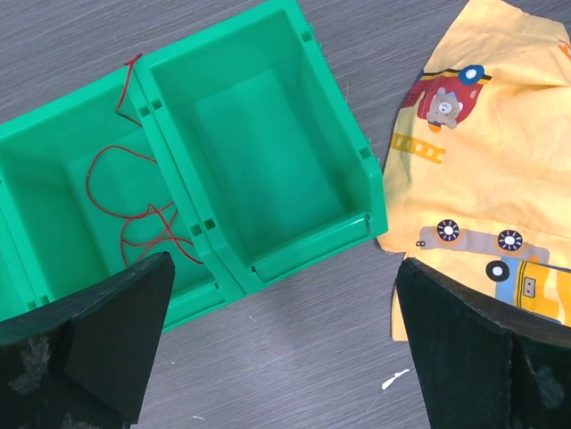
From the viewpoint of this shot, is the spot at pixel (172, 329) under 14 centimeters away?
[A] No
[B] Yes
A

the spot at pixel (200, 300) further from lens than the spot at pixel (82, 190)
[A] No
[B] Yes
A

How far from the camera would you say the spot at pixel (343, 210) is?
[A] 124 centimeters
[B] 64 centimeters
[C] 17 centimeters
[D] 33 centimeters
D

What's the distance to the spot at pixel (373, 67) from the camera position?
[A] 34 centimeters
[B] 17 centimeters
A

I'd like the distance from the camera to the spot at pixel (373, 44).
[A] 78 centimeters
[B] 51 centimeters
[C] 34 centimeters
[D] 22 centimeters
C

Estimate the distance between the camera and the spot at pixel (564, 294).
[A] 58 centimeters
[B] 30 centimeters
[C] 111 centimeters
[D] 213 centimeters
B

